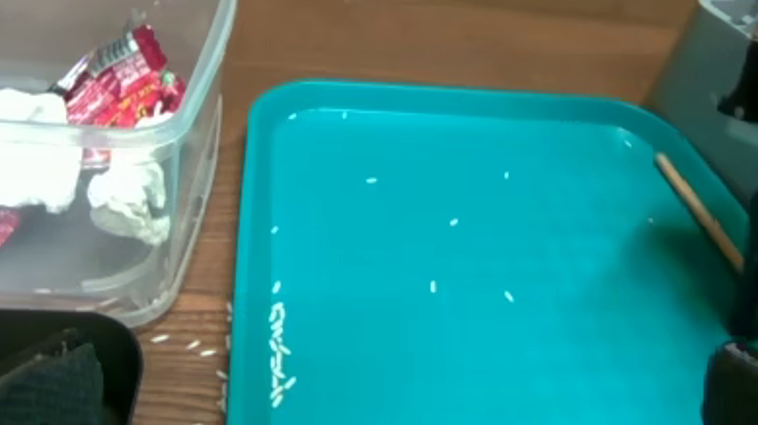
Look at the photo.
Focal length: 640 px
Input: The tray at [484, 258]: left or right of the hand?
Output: right
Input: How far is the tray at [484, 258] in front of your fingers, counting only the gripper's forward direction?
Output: around 206 mm
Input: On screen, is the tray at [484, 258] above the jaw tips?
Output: yes
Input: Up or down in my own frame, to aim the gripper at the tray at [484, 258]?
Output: down
